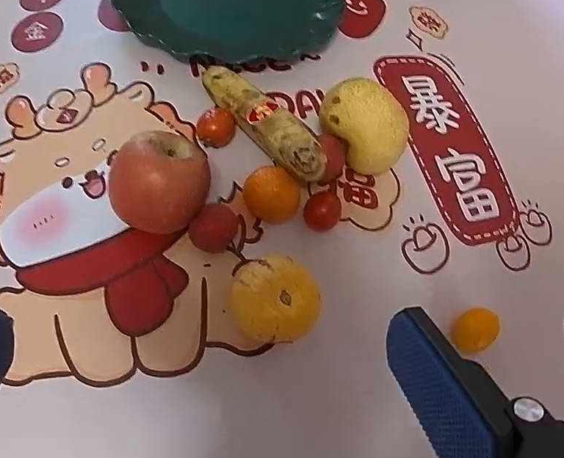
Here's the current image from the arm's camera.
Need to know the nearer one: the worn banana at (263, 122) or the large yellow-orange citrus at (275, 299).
the large yellow-orange citrus

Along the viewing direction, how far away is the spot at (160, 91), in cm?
35.8 centimeters

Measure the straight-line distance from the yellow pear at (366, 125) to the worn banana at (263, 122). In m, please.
0.074 meters

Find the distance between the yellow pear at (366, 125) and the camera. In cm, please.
30.8 centimeters

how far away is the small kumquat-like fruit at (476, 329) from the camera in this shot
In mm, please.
294 millimeters

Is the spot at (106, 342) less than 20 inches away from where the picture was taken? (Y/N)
Y

